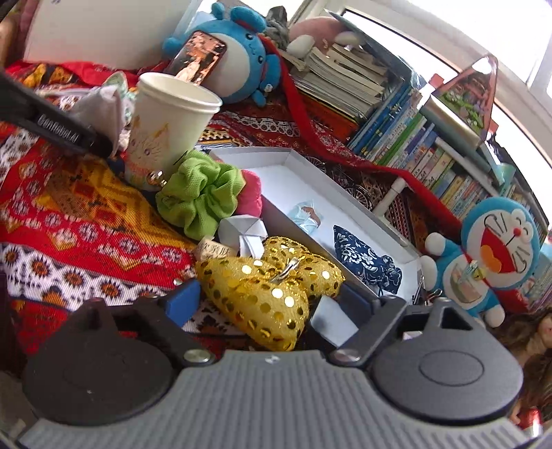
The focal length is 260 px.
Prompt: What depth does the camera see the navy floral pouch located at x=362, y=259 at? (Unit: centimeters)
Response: 25.8

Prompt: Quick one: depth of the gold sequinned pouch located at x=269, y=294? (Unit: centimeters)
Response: 14.4

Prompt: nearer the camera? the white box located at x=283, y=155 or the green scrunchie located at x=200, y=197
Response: green scrunchie

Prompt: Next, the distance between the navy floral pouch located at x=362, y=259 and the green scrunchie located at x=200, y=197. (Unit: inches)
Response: 6.8

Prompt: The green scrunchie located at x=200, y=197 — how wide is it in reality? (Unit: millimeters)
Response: 58

